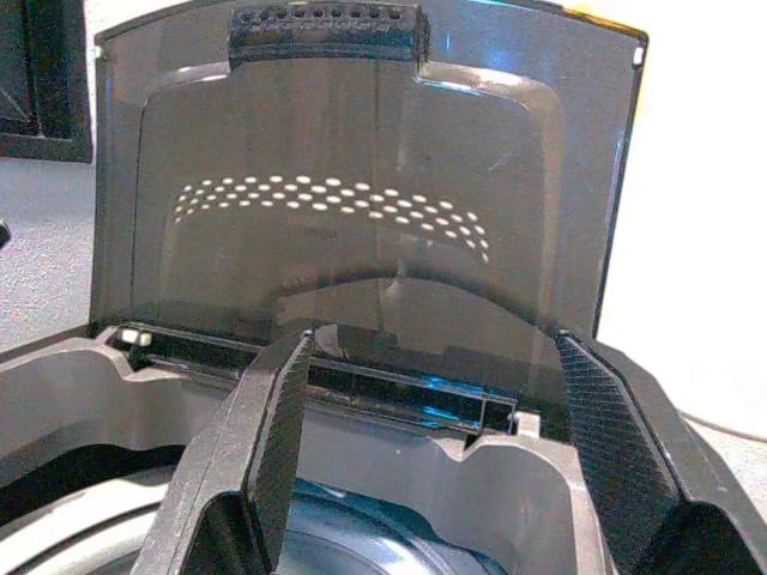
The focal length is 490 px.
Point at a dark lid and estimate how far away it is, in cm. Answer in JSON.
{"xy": [387, 176], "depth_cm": 34.2}
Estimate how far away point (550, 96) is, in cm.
31.0
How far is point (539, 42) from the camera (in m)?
0.305
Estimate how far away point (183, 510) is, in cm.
6.7
